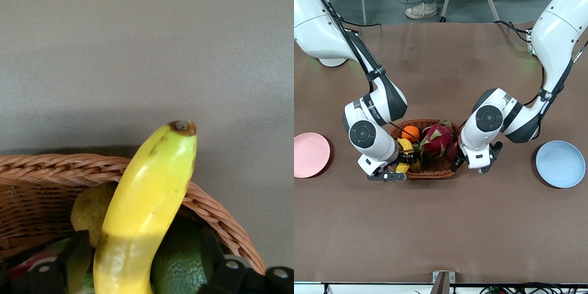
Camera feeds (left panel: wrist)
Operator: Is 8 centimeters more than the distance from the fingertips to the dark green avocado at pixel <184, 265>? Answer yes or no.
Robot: yes
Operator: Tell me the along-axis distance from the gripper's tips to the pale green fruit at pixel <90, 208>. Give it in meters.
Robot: 0.022 meters
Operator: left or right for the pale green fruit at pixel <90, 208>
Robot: left
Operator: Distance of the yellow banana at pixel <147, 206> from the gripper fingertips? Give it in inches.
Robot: 1.7 inches
